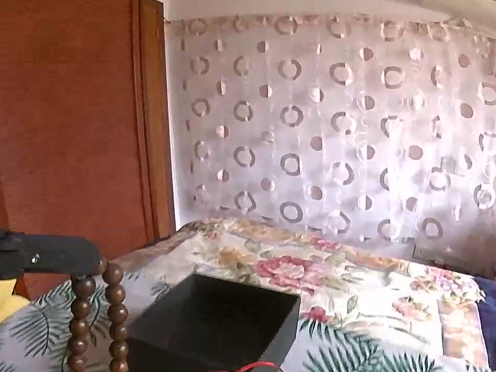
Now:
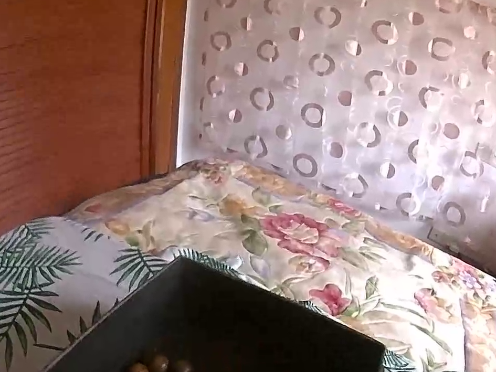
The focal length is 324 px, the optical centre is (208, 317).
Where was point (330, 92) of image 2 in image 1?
[303, 140]
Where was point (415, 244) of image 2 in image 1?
[392, 262]
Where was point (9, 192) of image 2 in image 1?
hidden
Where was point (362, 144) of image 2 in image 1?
[338, 182]
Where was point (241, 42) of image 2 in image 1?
[219, 106]
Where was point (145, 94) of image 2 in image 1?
[143, 167]
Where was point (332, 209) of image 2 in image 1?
[315, 246]
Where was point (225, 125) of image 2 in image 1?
[215, 185]
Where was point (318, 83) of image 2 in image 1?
[291, 134]
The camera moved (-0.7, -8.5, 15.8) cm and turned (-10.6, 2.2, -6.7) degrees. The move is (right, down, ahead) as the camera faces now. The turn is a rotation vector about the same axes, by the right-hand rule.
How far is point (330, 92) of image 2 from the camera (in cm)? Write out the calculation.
Same point in image 1: (303, 140)
Lens distortion: too large to triangulate
Estimated depth ~ 137.3 cm
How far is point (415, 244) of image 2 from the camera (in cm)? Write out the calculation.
Same point in image 1: (392, 262)
Lens distortion: too large to triangulate
Estimated depth ~ 98.1 cm
